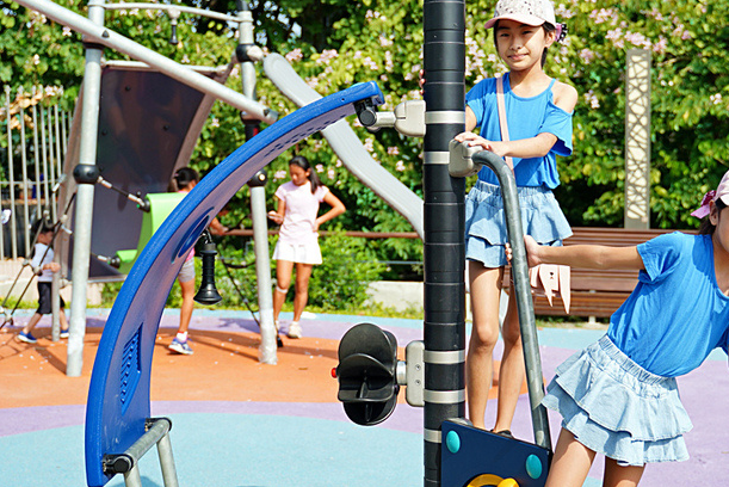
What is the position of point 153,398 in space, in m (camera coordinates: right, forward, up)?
(-1.29, 6.46, -0.95)

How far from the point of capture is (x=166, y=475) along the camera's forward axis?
3241mm

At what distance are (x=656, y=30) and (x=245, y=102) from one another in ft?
25.2

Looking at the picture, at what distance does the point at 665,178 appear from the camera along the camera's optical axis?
1279 centimetres

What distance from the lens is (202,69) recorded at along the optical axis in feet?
24.0

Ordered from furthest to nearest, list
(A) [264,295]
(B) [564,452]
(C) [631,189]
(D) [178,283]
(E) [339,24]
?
(E) [339,24], (C) [631,189], (D) [178,283], (A) [264,295], (B) [564,452]

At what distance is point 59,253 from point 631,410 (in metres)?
6.24

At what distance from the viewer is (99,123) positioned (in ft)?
24.7

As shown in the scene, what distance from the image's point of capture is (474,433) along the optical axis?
2756 millimetres

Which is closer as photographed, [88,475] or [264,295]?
[88,475]

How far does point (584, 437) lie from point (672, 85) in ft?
34.6

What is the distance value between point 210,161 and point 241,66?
19.8ft

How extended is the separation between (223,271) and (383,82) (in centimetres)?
353

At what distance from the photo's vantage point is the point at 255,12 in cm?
1553

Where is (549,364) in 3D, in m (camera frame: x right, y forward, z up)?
(1.39, 7.68, -0.91)

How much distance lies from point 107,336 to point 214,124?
433 inches

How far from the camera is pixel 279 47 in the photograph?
15.0 meters

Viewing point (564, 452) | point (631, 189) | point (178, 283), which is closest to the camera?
point (564, 452)

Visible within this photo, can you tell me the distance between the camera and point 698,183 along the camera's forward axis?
40.6ft

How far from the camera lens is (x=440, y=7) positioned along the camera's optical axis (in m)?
2.90

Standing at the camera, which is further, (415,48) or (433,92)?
(415,48)

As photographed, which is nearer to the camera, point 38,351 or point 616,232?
point 38,351

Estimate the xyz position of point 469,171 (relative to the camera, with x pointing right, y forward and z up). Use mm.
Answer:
(289, 2820, 198)
